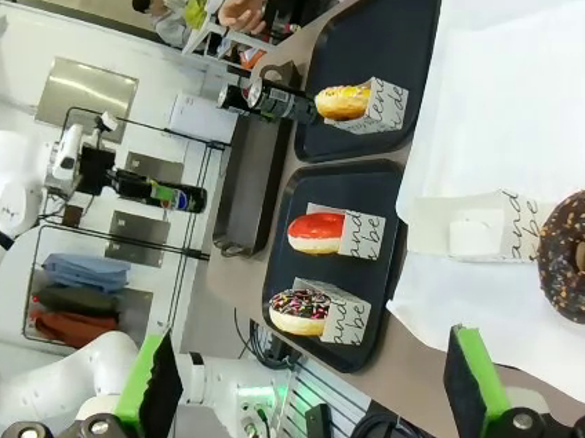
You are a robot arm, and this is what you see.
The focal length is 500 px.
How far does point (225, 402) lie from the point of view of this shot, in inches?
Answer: 39.1 inches
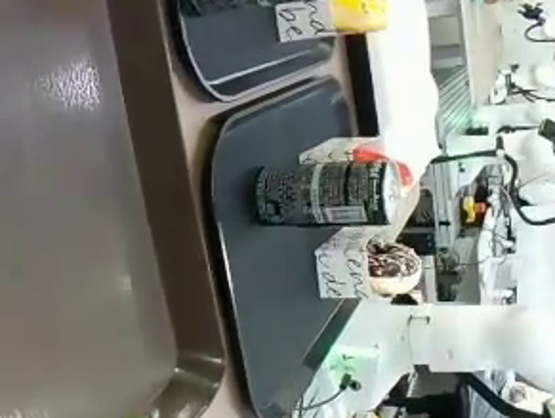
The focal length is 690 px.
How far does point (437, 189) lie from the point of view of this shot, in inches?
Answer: 102.5 inches
